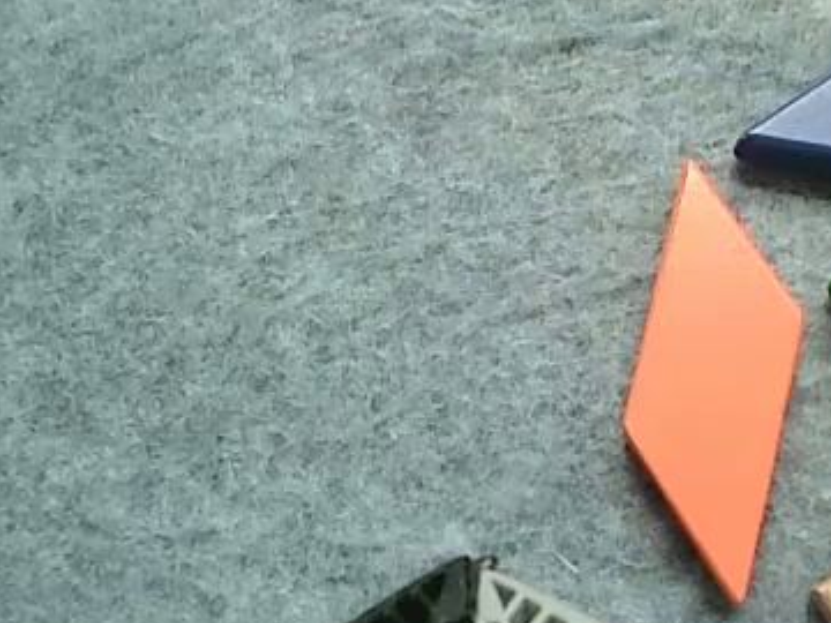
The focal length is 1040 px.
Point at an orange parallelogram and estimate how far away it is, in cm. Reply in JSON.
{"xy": [721, 344], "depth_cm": 17.1}
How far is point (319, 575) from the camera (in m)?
0.180
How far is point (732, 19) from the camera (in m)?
0.191
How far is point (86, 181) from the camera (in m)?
0.196
